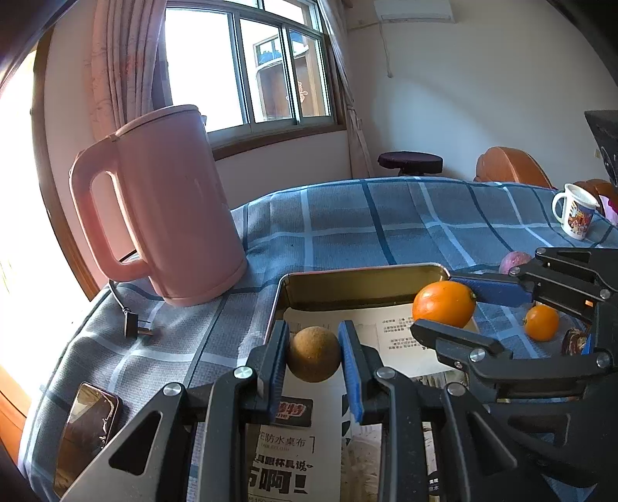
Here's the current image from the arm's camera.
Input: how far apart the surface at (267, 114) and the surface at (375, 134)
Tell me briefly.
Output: Best guess: 1404 millimetres.
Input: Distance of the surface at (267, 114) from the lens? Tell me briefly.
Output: Around 1375 millimetres.
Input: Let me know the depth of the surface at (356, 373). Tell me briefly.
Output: The camera is 78 millimetres from the surface at (356, 373).
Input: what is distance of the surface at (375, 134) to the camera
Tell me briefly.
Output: 2262 millimetres from the camera.
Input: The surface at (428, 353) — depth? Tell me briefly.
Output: Looks like 169 millimetres.
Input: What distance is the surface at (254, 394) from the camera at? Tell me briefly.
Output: 72 millimetres or so.
